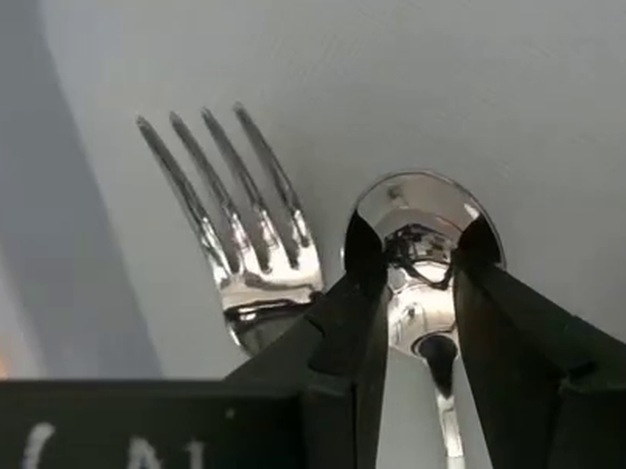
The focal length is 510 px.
- What is the vertical displacement of the spoon located at column 417, row 255 from the gripper axis in the tool frame?
- In end-effector coordinates, the vertical delta from the gripper's pointing axis to the spoon located at column 417, row 255 is 0.1 inches up.
- pointing at the fork located at column 235, row 215: required horizontal and vertical move
- Centering the claw on the fork located at column 235, row 215 means moving it 1.7 inches to the left and 0.4 inches up.
- Along the approach axis only, how far from the fingertips to the fork located at column 235, row 215?
- Counting only the direction the gripper points, the fork located at column 235, row 215 is ahead of the jaw tips by 0.5 inches.
- How far in front of the tool tip does the spoon located at column 417, row 255 sit along the approach axis, ignoring sideways offset?
- Measured along the approach axis, the fingertips are short of the spoon located at column 417, row 255 by 0.3 inches.
